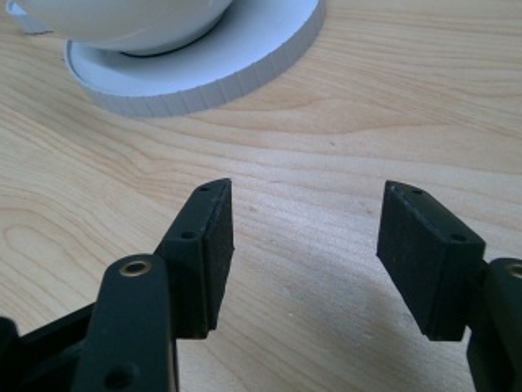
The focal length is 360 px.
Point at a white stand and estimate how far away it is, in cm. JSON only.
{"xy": [186, 80], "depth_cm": 18.3}
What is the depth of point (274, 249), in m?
0.14
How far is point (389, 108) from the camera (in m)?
0.17
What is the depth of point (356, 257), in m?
0.13
